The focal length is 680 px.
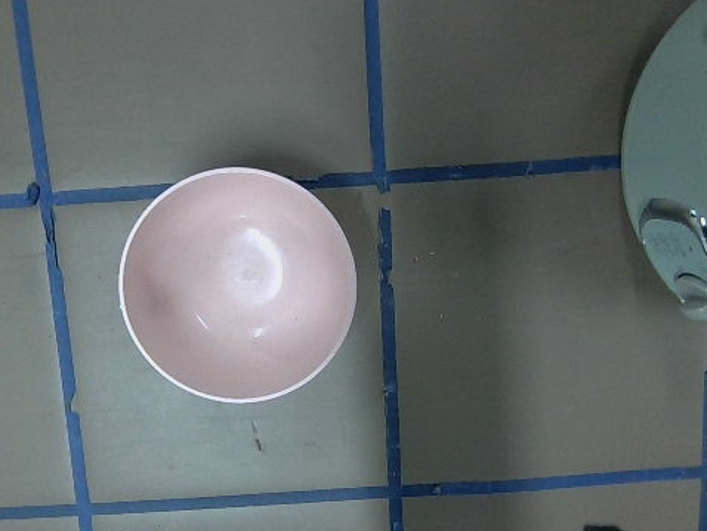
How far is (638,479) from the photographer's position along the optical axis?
52.7cm

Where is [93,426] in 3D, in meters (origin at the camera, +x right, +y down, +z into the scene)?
(-0.194, 0.121, 0.498)

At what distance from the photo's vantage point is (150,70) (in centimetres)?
47.0

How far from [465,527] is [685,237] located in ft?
0.876

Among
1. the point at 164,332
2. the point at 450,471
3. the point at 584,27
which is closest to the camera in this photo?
the point at 164,332

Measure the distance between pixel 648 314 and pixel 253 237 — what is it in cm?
29.3

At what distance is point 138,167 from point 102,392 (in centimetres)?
16.8

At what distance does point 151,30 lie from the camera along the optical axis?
467 mm

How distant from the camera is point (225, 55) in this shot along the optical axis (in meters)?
0.472

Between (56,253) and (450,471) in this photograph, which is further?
(450,471)

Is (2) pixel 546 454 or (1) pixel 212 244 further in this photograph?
(2) pixel 546 454

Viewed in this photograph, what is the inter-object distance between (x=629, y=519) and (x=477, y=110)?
13.10 inches

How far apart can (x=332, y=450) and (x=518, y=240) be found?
0.207m

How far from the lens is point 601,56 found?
48.8cm

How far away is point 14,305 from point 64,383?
2.66 inches

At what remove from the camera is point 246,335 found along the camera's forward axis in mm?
486

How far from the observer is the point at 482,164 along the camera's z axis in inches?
19.36

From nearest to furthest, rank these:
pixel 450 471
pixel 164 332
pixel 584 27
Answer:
pixel 164 332 → pixel 584 27 → pixel 450 471

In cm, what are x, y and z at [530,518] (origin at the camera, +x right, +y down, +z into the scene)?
(13.6, 19.5, 52.6)

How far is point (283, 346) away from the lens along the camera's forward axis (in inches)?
18.85

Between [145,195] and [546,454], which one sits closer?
[145,195]

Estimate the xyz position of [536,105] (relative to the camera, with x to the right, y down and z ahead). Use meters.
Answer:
(0.126, -0.111, 0.489)

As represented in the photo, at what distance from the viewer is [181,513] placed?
1.674 feet
